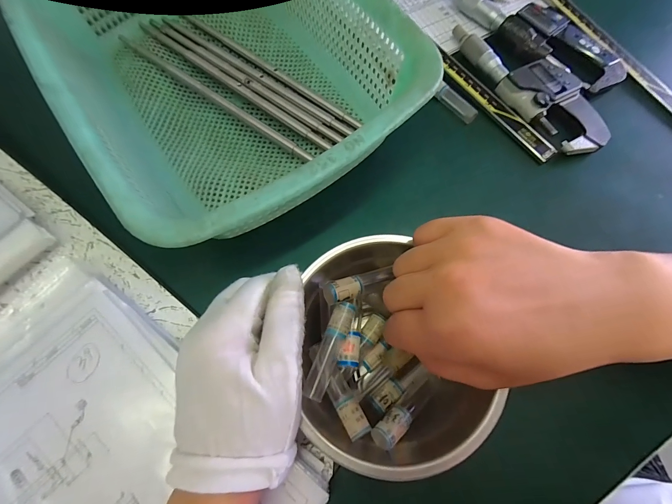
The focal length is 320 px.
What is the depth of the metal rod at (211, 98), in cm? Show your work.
Edges: (119, 38), (311, 160)
Real span ~ 19.2 cm
Apparent span = sqrt((311 - 119)**2 + (160 - 38)**2) = 227 px
Depth = focal length * real span / apparent span = 320 * 19.2 / 227 = 27.1 cm
